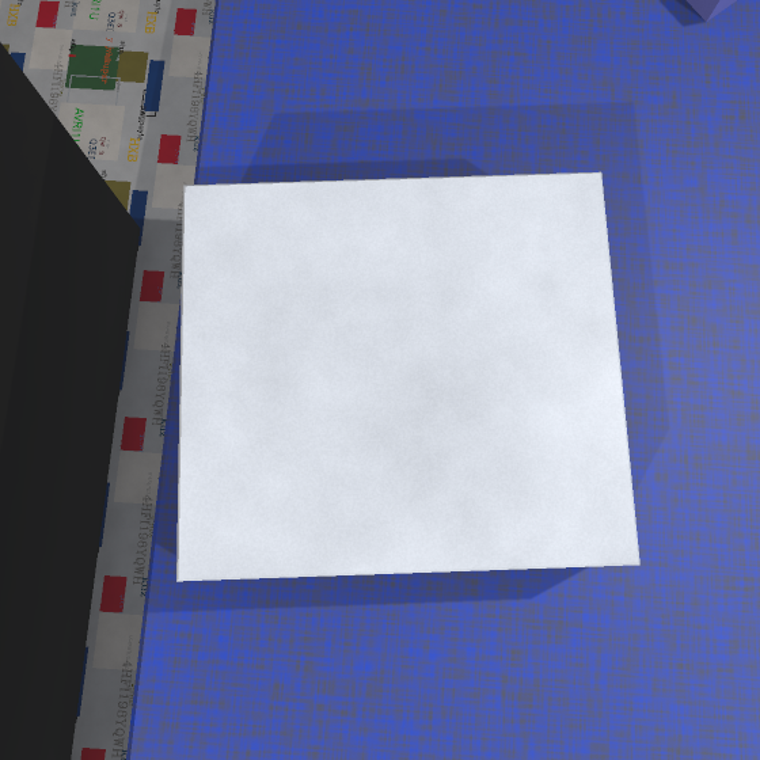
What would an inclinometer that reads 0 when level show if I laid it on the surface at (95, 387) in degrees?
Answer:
90°
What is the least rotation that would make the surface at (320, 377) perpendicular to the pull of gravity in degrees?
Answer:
0°
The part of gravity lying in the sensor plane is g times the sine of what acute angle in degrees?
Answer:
12°
